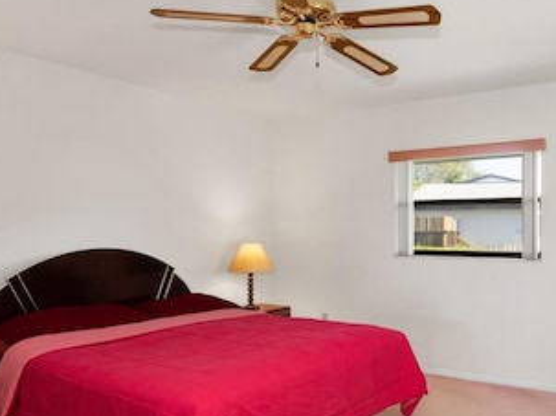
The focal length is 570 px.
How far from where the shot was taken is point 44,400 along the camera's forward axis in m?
2.78

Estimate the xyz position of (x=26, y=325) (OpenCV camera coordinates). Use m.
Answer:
(-1.44, 0.69, 3.39)

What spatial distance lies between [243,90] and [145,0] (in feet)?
5.70

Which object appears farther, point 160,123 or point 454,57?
point 160,123

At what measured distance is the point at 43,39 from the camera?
3.52 meters

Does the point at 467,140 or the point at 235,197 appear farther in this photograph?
the point at 235,197

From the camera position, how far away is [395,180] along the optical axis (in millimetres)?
4958

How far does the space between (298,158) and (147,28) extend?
254 centimetres

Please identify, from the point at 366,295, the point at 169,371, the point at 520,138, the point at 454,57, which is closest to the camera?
the point at 169,371

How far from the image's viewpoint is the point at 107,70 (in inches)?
163

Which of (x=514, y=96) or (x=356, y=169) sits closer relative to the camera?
(x=514, y=96)

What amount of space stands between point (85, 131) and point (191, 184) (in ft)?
3.50

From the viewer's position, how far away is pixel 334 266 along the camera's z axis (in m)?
5.32

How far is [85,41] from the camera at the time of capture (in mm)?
3527

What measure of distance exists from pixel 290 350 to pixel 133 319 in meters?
1.37

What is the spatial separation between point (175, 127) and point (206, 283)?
1370 mm

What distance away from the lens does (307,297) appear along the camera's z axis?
5509 millimetres

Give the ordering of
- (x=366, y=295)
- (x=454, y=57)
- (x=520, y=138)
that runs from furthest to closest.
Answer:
(x=366, y=295), (x=520, y=138), (x=454, y=57)

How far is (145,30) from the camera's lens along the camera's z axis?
10.9 ft

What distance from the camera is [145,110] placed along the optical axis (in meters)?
4.59

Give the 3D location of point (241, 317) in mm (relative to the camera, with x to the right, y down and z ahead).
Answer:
(-248, 783, 4003)

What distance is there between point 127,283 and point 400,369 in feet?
6.98

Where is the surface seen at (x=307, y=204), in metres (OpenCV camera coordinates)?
(0.30, -0.03, 5.52)
